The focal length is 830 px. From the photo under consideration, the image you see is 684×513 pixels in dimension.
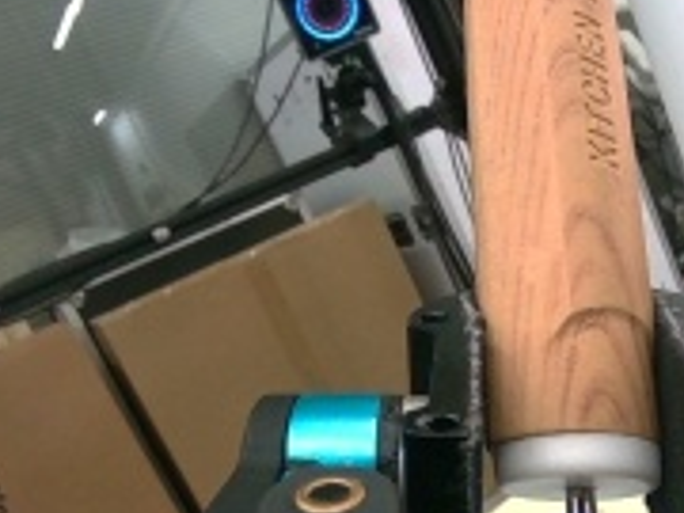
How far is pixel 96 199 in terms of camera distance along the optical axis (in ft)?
9.448

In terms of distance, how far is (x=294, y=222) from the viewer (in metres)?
2.265

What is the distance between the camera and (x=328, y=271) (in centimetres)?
208.9

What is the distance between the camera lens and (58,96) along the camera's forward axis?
288.6 cm

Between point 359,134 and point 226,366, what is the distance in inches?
31.33

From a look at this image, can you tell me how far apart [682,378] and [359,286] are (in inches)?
79.34

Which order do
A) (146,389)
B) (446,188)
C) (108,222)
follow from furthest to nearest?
(108,222), (146,389), (446,188)

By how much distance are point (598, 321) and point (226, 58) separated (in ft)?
10.002

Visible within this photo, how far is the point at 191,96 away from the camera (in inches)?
118.18

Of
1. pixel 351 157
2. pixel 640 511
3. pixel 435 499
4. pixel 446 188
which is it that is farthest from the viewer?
pixel 446 188

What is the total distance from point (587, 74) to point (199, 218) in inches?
47.02

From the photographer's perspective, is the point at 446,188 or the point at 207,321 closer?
the point at 446,188

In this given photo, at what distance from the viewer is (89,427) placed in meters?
1.871

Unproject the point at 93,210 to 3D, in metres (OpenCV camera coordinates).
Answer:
(-0.790, -0.139, 2.873)

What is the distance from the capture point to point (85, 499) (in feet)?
6.053

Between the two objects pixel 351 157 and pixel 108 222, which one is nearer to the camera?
pixel 351 157

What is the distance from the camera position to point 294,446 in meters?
0.085

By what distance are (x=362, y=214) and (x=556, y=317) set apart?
6.726ft

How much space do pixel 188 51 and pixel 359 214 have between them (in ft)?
3.899

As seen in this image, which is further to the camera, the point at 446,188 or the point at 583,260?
the point at 446,188

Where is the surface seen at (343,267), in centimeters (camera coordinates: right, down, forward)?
(1.2, 3.1, 210.2)

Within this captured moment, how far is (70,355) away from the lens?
189.1 cm

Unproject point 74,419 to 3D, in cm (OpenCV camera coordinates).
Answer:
(-56.7, 35.6, 186.7)
